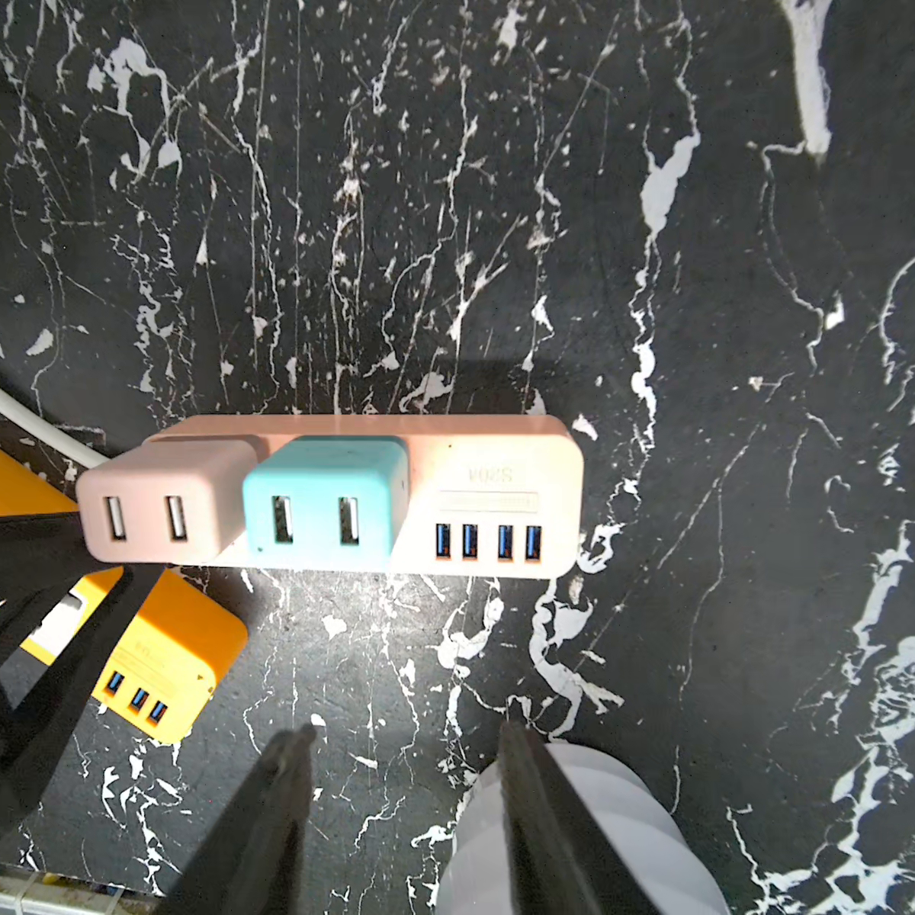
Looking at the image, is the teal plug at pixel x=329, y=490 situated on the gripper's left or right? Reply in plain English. With the gripper as reference, the teal plug at pixel x=329, y=490 sits to the left.
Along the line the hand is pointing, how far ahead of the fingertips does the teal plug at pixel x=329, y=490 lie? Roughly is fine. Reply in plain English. The approach depth from the fingertips to the teal plug at pixel x=329, y=490 is about 0.06 m.
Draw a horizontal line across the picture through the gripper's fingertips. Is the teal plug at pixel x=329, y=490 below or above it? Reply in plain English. The teal plug at pixel x=329, y=490 appears above the gripper's fingertips in the picture.
